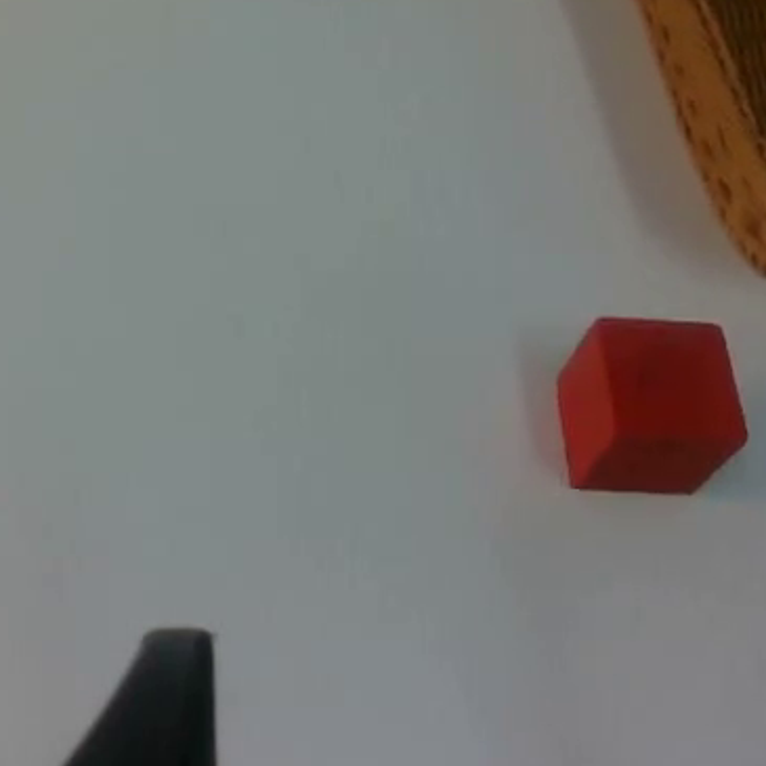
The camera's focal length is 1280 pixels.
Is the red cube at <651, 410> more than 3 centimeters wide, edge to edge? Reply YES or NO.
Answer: YES.
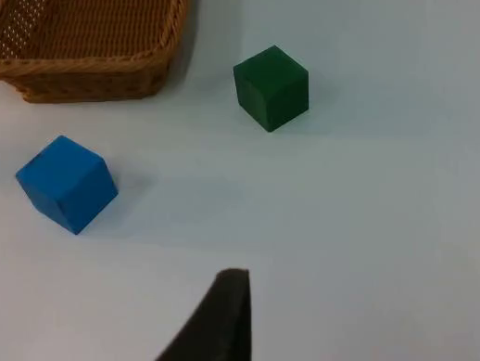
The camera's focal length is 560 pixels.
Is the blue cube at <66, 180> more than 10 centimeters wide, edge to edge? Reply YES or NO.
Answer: NO.
